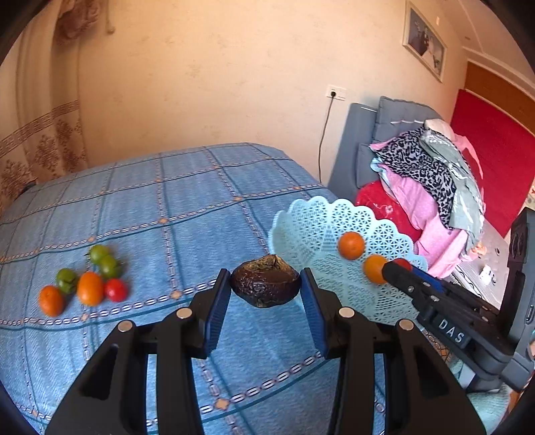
Sliding the socket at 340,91 over to the dark wrinkled fruit at 266,281 would move it in the image in this vertical direction: down.
the depth move for the pale blue lattice basket at 305,233 to reach the red tomato at 116,290, relative to the camera, is closer
Pushing the socket to the red tomato at 116,290 moves it, in depth from the camera, closer
the socket is the destination; in depth from the camera, the dark wrinkled fruit at 266,281 goes farther
The side of the image the socket must move toward to reach the red tomato at 116,290 is the left.
